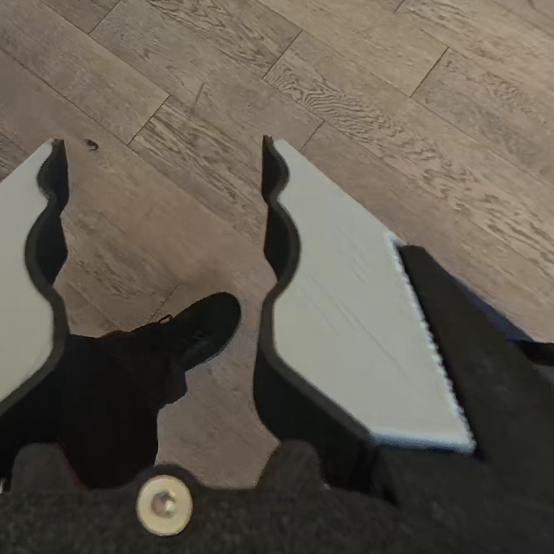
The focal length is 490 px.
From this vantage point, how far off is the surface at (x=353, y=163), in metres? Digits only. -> 1.154
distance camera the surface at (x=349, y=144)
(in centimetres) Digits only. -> 115.6
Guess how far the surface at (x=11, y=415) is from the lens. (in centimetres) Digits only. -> 6.3
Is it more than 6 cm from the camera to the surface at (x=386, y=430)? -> yes
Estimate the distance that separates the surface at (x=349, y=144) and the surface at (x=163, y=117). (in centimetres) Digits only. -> 44.0
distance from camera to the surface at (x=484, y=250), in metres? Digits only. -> 1.182
